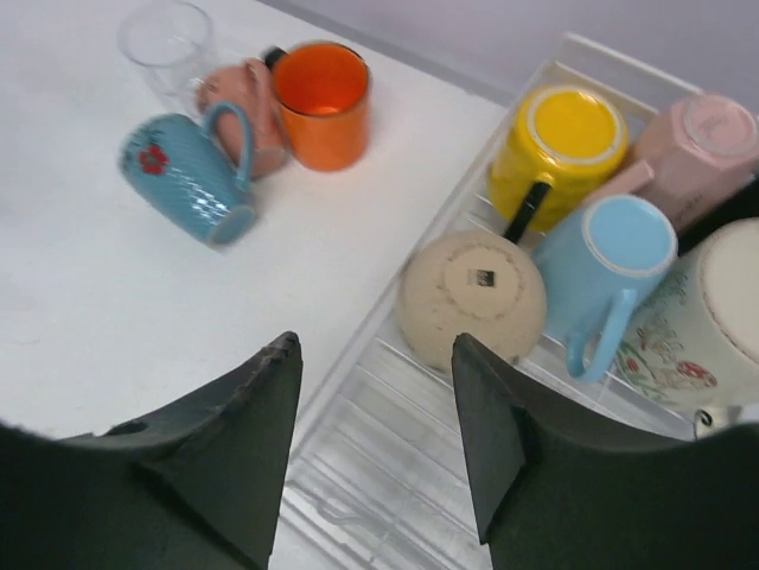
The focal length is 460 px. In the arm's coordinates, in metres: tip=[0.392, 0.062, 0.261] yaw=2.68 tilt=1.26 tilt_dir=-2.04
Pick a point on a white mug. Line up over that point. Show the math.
White mug: pixel (689, 349)
Where the gripper would land: (378, 421)
Error right in the picture ≈ 0.183 m
Error up in the picture ≈ 0.026 m
Picture right, in the arm's axes = (cos(yaw), sin(yaw)) = (cos(2.68), sin(2.68)) = (-0.895, 0.445)
Picture up, in the arm's axes = (-sin(yaw), cos(yaw)) = (-0.445, -0.895)
Move = error right · picture right + error up · picture up = 0.183 · (-0.895, 0.445) + 0.026 · (-0.445, -0.895) = (-0.175, 0.058) m
Target = tip + move = (0.392, 0.062) + (-0.175, 0.058) = (0.217, 0.120) m
Length of the move = √((-0.175)² + 0.058²) = 0.184 m
Already lined up (within 0.02 m)? 0.184 ≥ 0.02, so no
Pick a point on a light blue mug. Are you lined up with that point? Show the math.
Light blue mug: pixel (607, 255)
Where the gripper would land: (378, 421)
Error right in the picture ≈ 0.136 m
Error up in the picture ≈ 0.079 m
Picture right, in the arm's axes = (cos(yaw), sin(yaw)) = (cos(2.68), sin(2.68)) = (-0.895, 0.445)
Picture up, in the arm's axes = (-sin(yaw), cos(yaw)) = (-0.445, -0.895)
Move = error right · picture right + error up · picture up = 0.136 · (-0.895, 0.445) + 0.079 · (-0.445, -0.895) = (-0.157, -0.010) m
Target = tip + move = (0.392, 0.062) + (-0.157, -0.010) = (0.235, 0.052) m
Length of the move = √((-0.157)² + (-0.010)²) = 0.157 m
Lined up (within 0.02 m)? 0.157 ≥ 0.02, so no
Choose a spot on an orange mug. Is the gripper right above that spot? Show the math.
Orange mug: pixel (323, 80)
Where the gripper would land: (378, 421)
Error right in the picture ≈ -0.054 m
Error up in the picture ≈ 0.313 m
Picture right, in the arm's axes = (cos(yaw), sin(yaw)) = (cos(2.68), sin(2.68)) = (-0.895, 0.445)
Picture up, in the arm's axes = (-sin(yaw), cos(yaw)) = (-0.445, -0.895)
Move = error right · picture right + error up · picture up = -0.054 · (-0.895, 0.445) + 0.313 · (-0.445, -0.895) = (-0.091, -0.304) m
Target = tip + move = (0.392, 0.062) + (-0.091, -0.304) = (0.301, -0.242) m
Length of the move = √((-0.091)² + (-0.304)²) = 0.317 m
Lined up (within 0.02 m)? 0.317 ≥ 0.02, so no
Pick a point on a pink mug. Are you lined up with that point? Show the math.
Pink mug: pixel (694, 157)
Where the gripper would land: (378, 421)
Error right in the picture ≈ 0.201 m
Error up in the picture ≈ 0.146 m
Picture right, in the arm's axes = (cos(yaw), sin(yaw)) = (cos(2.68), sin(2.68)) = (-0.895, 0.445)
Picture up, in the arm's axes = (-sin(yaw), cos(yaw)) = (-0.445, -0.895)
Move = error right · picture right + error up · picture up = 0.201 · (-0.895, 0.445) + 0.146 · (-0.445, -0.895) = (-0.245, -0.041) m
Target = tip + move = (0.392, 0.062) + (-0.245, -0.041) = (0.147, 0.021) m
Length of the move = √((-0.245)² + (-0.041)²) = 0.248 m
Lined up (within 0.02 m)? 0.248 ≥ 0.02, so no
